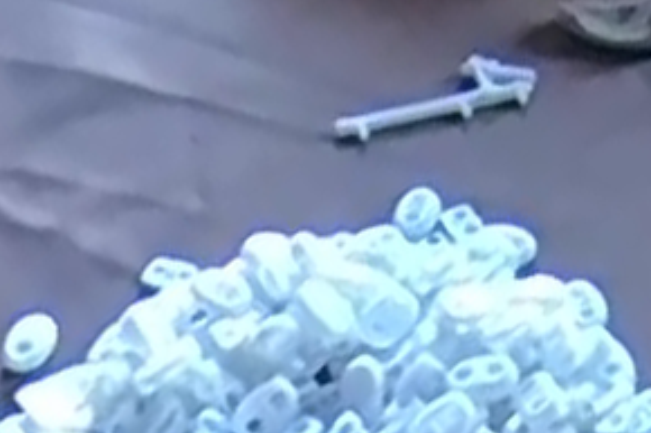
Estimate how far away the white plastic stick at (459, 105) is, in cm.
62.6
